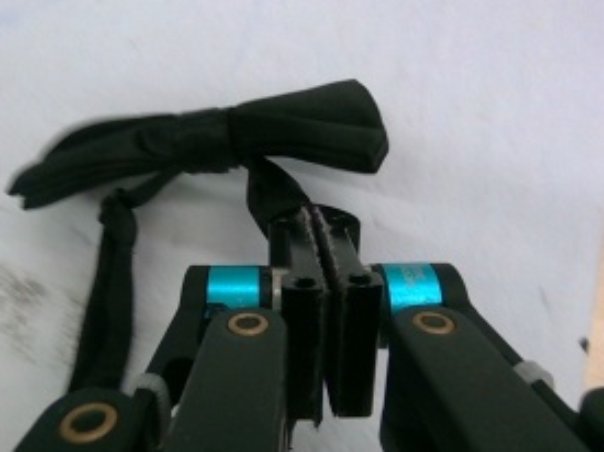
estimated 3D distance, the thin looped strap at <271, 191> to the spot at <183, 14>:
9 cm
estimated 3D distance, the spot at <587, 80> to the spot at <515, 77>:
2 cm
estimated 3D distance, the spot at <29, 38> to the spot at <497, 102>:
16 cm
